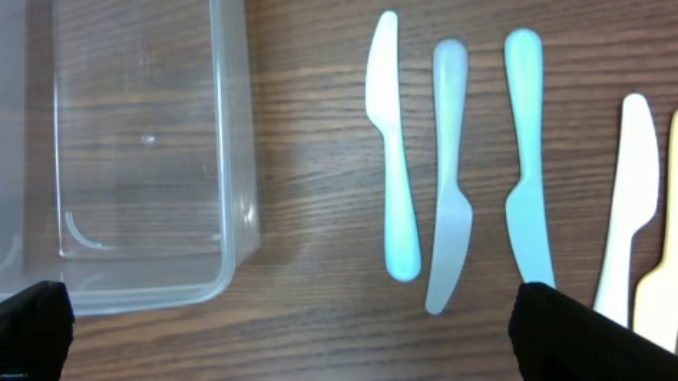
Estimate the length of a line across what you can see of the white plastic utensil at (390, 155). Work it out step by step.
Actual size ≈ 17.0 cm
Edges: (378, 25), (402, 280)
Size in pixels = √((402 − 378)² + (280 − 25)²) = 256 px
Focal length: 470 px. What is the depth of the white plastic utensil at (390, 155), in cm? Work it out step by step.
Depth = focal length × actual size / size in pixels = 470 × 17.0 / 256 = 31.2 cm
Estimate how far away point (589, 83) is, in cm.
28.5
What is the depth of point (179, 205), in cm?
33.8
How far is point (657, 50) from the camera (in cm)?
27.9
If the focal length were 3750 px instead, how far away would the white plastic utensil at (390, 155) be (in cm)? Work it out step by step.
Depth = focal length × actual size / size in pixels = 3750 × 17.0 / 256 = 249.0 cm
